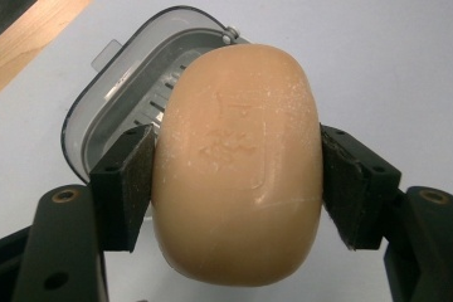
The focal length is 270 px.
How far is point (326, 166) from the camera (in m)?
0.094
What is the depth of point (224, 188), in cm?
8.0
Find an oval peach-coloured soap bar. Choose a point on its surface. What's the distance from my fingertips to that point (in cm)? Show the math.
Where the fingertips would meet: at (227, 139), depth ≈ 10.8 cm
Oval peach-coloured soap bar: at (238, 180), depth ≈ 8.0 cm
Forward = object depth - fingertip depth = 8.0 - 10.8 = -2.8 cm
Right of the fingertips ≈ 0.2 cm
Down from the fingertips ≈ 1.3 cm
Distance = sqrt(forward^2 + right^2 + down^2) = sqrt((-2.8)^2 + 0.2^2 + 1.3^2) = 3.1 cm
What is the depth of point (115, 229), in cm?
7.6
